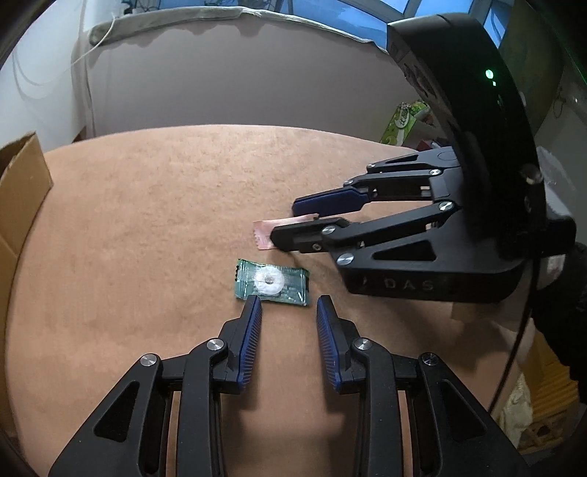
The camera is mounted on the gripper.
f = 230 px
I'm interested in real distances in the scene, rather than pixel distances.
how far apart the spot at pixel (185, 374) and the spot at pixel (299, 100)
747 millimetres
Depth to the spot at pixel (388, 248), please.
83 millimetres
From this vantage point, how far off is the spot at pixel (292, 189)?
195 millimetres
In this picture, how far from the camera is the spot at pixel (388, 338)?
130 millimetres
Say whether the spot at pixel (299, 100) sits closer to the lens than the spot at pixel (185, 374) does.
no
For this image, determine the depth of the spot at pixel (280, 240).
146 millimetres
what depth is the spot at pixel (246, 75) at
501 millimetres
